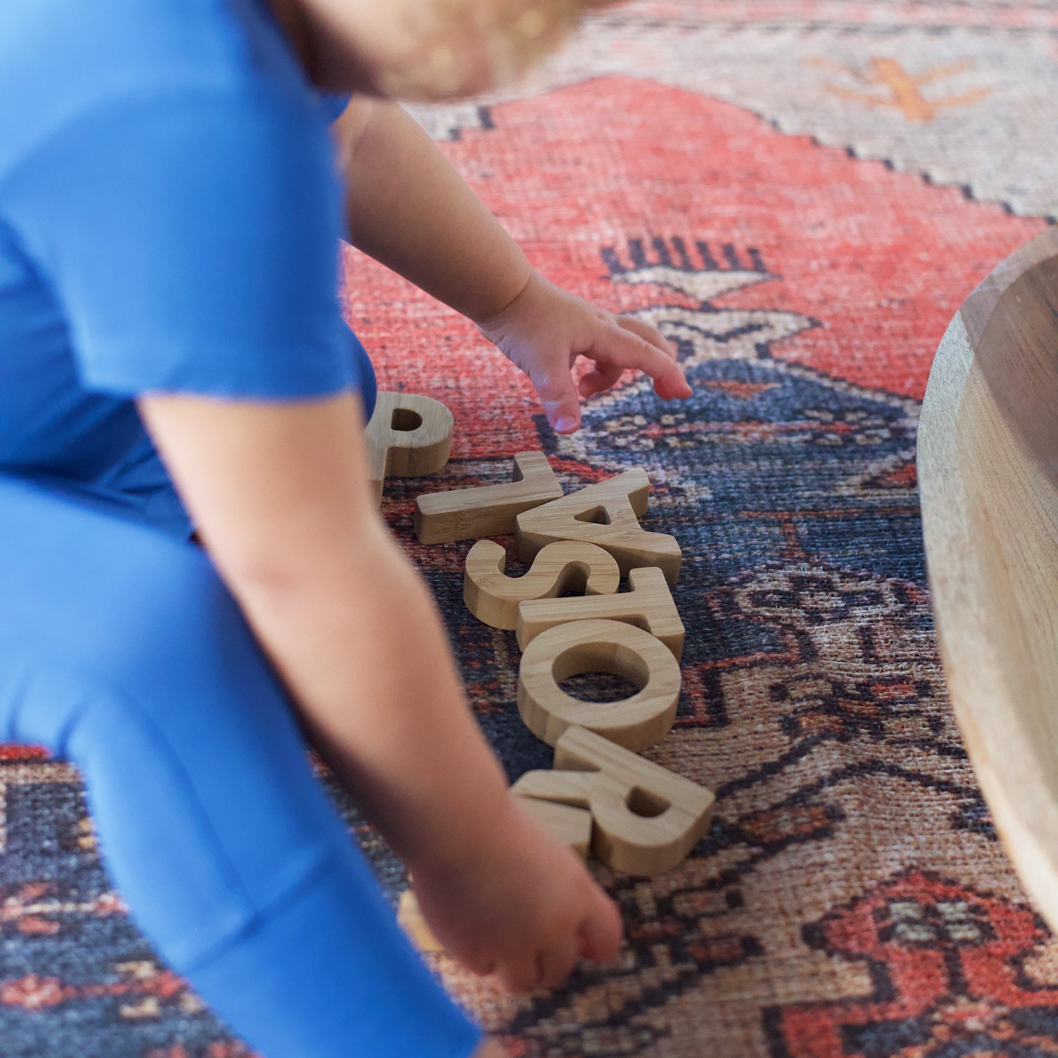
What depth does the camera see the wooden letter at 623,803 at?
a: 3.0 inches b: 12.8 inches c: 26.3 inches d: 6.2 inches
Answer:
c
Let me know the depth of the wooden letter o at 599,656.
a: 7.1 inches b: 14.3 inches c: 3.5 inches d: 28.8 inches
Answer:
d
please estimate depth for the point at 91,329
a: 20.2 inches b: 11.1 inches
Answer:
a
